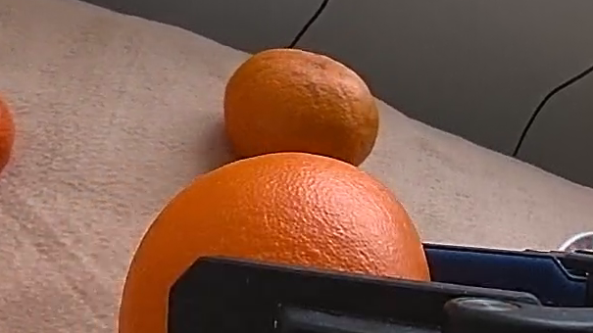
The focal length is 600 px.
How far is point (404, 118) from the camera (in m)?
0.375
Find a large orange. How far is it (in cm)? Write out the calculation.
Location: (288, 101)
Opposite edges: (223, 100), (378, 110)
Size in the image = sqrt((378 - 223)^2 + (110 - 100)^2) = 155 px
Physical size: about 7.1 cm
Depth = focal length * physical size / size in the image = 600 * 7.1 / 155 = 27.5 cm
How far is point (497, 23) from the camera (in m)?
0.470
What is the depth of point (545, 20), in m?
0.467
